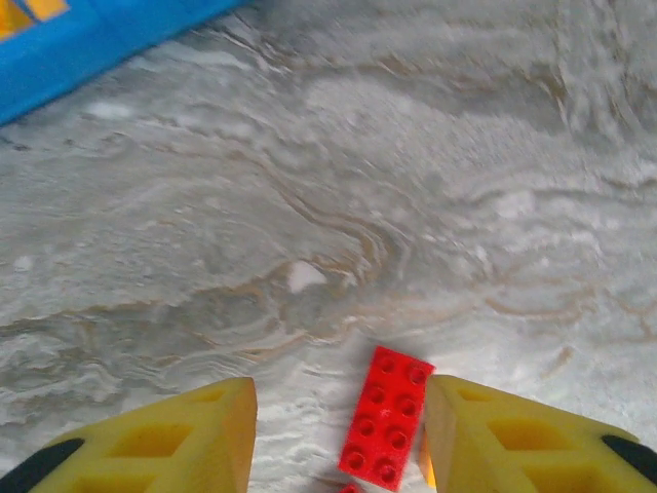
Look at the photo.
From where this photo was taken, how far away is point <541, 16>?
Answer:
Depth: 26.8 cm.
From where this photo was taken, how far away is point <371, 46>?
Answer:
Depth: 27.1 cm.
From where this photo was taken, how far away is point <399, 358>?
Answer:
Depth: 20.8 cm.
From where this photo was taken, how far away is point <308, 250>?
Answer:
Depth: 24.3 cm.
From where this photo was taken, how far away is point <566, 255>?
Answer:
Depth: 23.2 cm.
